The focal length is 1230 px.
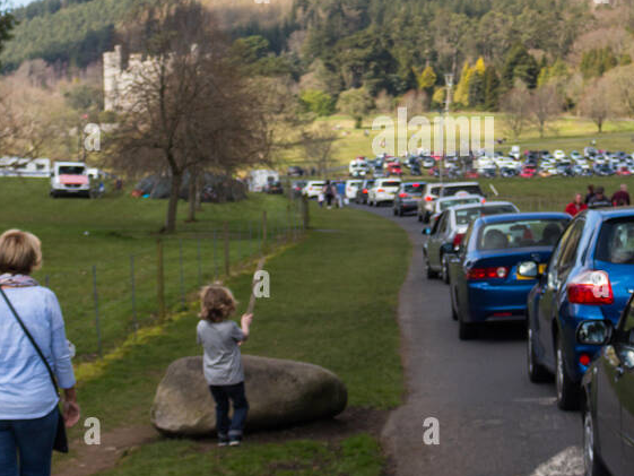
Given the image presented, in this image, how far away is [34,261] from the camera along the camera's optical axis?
6.60m

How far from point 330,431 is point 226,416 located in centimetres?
105

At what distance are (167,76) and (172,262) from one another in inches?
657

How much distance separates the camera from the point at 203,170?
50968 mm

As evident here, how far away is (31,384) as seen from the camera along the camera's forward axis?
6.39m

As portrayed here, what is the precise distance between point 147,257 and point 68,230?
52.4 ft

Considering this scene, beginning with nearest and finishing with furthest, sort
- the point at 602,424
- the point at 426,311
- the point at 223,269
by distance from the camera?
the point at 602,424 → the point at 426,311 → the point at 223,269

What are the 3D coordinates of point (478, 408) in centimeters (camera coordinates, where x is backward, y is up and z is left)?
(-1152, -161, -152)

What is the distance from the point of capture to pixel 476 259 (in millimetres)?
16425

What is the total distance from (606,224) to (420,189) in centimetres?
5839

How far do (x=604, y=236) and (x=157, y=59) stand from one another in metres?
40.2

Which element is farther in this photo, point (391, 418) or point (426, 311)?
point (426, 311)

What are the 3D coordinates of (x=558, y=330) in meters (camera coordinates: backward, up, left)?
(-10.91, -0.84, -2.17)

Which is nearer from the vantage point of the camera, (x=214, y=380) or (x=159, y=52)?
(x=214, y=380)

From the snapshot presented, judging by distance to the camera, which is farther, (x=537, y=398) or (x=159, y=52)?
(x=159, y=52)

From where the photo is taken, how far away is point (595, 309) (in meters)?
10.5

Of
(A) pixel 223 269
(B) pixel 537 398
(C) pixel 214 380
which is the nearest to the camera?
(C) pixel 214 380

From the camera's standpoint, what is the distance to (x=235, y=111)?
48.9m

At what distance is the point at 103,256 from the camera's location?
38.4 m

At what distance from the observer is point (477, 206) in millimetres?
26811

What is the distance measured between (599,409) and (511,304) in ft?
29.2

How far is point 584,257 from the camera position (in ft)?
35.5

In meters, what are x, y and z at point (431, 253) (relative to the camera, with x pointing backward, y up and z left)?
(-28.97, -0.38, -2.71)
